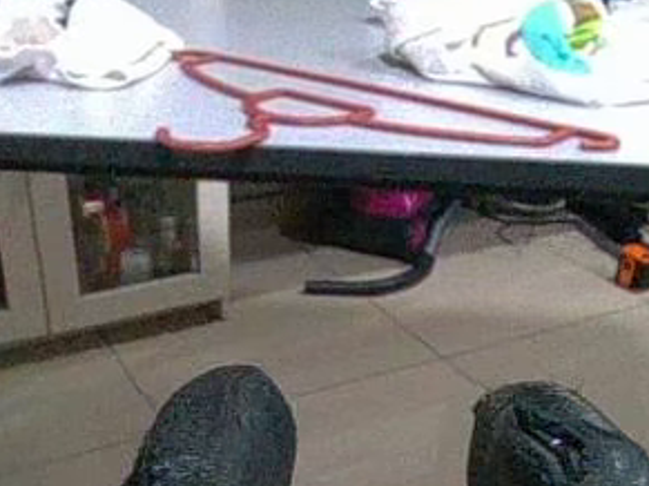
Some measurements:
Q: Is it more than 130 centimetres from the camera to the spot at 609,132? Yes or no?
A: no
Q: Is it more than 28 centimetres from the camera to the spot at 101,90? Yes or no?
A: yes
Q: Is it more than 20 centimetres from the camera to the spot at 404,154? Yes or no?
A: yes
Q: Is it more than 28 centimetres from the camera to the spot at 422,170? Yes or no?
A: yes
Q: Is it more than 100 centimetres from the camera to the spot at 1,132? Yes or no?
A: no
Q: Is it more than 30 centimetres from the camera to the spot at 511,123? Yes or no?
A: yes
